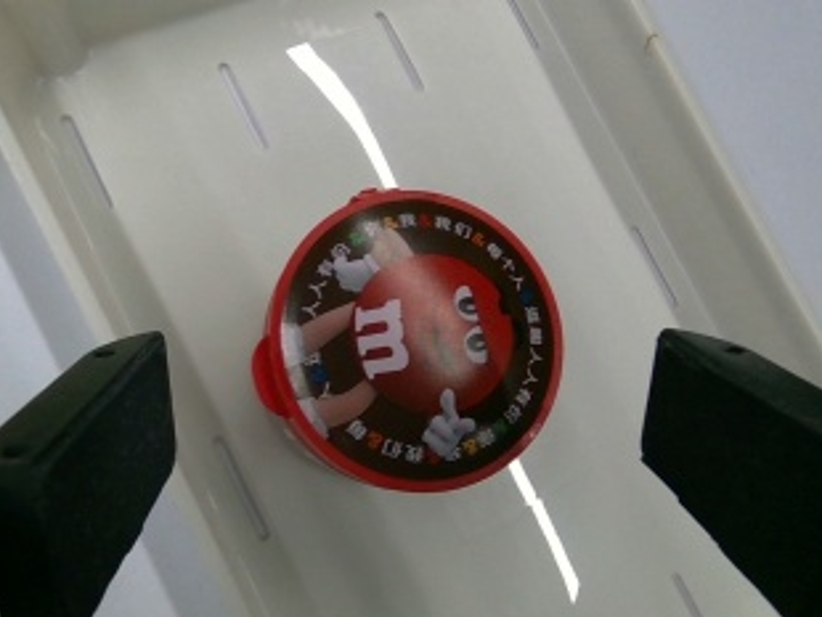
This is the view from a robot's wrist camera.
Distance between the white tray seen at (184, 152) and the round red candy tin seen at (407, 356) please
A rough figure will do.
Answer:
5 in
